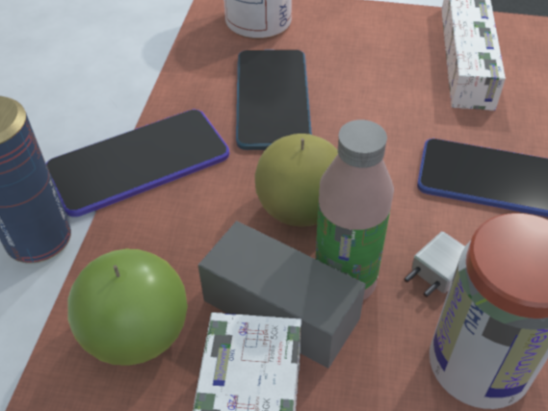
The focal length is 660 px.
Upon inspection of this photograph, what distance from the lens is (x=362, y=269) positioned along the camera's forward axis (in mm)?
476

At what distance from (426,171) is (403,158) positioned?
31 millimetres

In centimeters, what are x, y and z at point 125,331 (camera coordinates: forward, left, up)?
(42.8, 9.5, -8.1)

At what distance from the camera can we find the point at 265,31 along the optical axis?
2.377 ft

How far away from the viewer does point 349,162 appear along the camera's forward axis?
410 mm

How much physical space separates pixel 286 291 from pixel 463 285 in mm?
127

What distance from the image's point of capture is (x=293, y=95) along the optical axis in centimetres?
65.9

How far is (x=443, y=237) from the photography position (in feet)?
1.721

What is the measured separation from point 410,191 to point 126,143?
0.860 ft

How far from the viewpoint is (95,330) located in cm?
42.9

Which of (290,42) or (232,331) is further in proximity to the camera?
(290,42)

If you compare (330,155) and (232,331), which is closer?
(232,331)

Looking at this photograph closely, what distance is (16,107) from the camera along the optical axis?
0.460 m

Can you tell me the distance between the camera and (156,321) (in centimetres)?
43.5

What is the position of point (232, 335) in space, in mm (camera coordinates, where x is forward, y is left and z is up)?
(422, 26, -83)

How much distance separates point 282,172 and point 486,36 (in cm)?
30.1

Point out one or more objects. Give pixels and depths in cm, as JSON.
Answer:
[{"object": "box", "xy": [248, 386], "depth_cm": 39.9}, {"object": "phone", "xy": [135, 162], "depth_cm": 60.0}, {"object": "bottle", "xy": [355, 204], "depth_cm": 42.5}, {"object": "block", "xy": [282, 289], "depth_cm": 46.0}]
